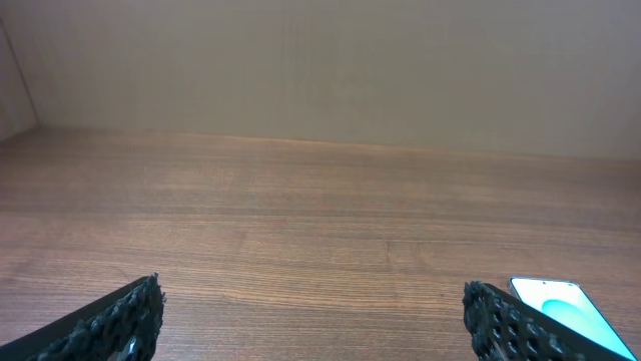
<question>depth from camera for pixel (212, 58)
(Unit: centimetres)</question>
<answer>55.7 cm</answer>
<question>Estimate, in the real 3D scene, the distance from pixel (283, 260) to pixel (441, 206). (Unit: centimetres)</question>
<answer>24.0 cm</answer>
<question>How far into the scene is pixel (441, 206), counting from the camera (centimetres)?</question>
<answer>45.6 cm</answer>
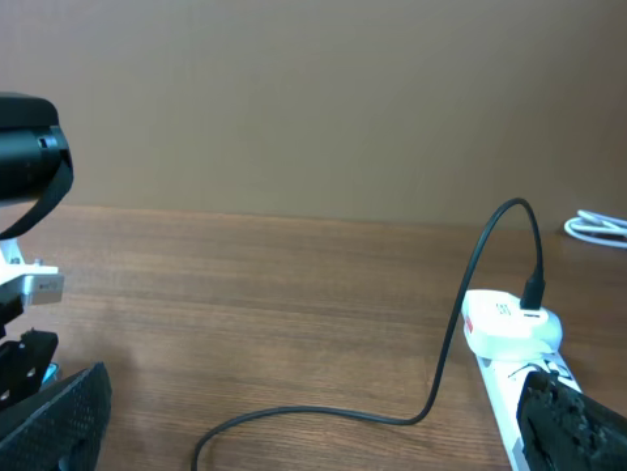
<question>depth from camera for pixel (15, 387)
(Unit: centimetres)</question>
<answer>25.9 cm</answer>
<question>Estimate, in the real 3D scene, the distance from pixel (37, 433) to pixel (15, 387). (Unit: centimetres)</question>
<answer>24.1 cm</answer>
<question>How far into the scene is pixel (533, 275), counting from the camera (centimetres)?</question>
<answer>34.1 cm</answer>
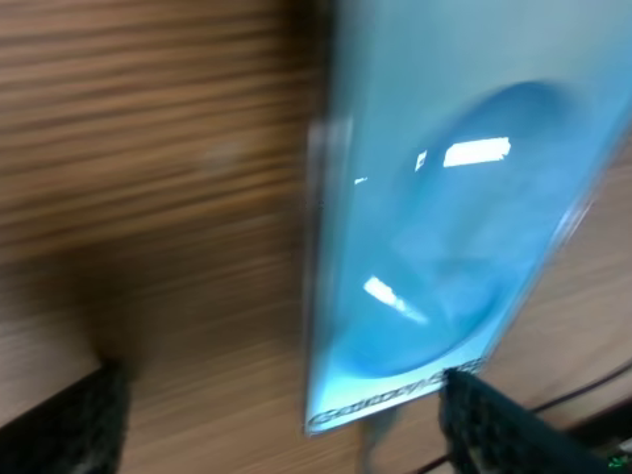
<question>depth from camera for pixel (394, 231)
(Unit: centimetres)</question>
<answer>8.4 cm</answer>
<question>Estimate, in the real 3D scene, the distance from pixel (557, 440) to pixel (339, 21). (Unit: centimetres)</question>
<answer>6.9 cm</answer>
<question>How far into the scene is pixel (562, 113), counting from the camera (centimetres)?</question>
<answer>7.9 cm</answer>
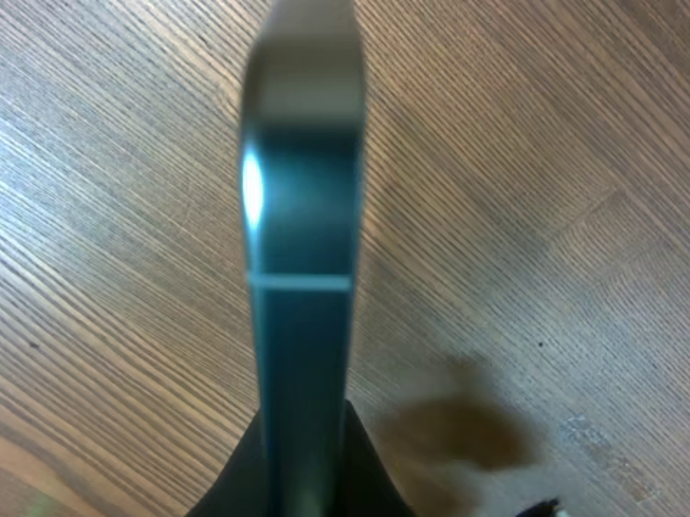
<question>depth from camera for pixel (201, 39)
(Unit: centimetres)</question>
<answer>19.2 cm</answer>
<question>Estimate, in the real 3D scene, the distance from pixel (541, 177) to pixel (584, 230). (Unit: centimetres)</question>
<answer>3.7 cm</answer>
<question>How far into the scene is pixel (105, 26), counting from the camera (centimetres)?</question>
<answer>18.8 cm</answer>
